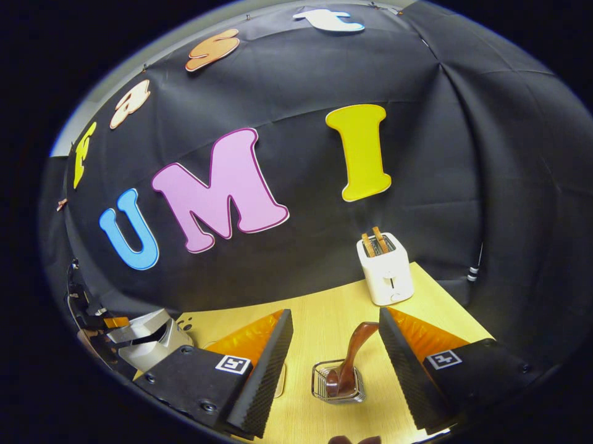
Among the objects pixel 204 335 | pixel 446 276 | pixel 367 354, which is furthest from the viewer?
pixel 204 335

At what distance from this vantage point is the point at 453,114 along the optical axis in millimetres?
365

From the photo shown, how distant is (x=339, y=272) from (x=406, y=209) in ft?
1.05

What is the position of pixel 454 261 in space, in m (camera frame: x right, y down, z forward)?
(0.528, 0.151, 0.497)

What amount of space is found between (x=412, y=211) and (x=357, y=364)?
1.651 feet

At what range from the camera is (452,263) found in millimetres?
504

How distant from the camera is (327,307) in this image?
0.57 m

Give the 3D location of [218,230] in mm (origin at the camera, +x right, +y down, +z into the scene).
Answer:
(-227, 28, 546)

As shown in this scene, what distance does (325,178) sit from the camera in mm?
499

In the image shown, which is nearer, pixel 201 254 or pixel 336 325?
pixel 336 325

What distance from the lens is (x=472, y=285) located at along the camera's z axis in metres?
0.45

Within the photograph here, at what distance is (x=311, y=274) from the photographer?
0.63 m

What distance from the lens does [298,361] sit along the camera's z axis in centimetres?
37.9

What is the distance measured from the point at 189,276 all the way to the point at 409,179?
2.688 ft

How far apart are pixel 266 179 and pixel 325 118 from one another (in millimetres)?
229

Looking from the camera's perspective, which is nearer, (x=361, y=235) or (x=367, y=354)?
(x=367, y=354)

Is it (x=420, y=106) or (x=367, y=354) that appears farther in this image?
(x=420, y=106)

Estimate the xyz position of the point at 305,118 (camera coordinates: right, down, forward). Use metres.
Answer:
(0.012, -0.292, 0.429)

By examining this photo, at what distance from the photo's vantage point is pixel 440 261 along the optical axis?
1.729 ft

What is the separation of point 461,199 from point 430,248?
21.4 centimetres

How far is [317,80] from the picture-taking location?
38.6 centimetres

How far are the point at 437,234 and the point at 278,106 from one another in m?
0.63

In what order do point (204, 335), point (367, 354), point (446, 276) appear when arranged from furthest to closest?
point (204, 335) > point (446, 276) > point (367, 354)
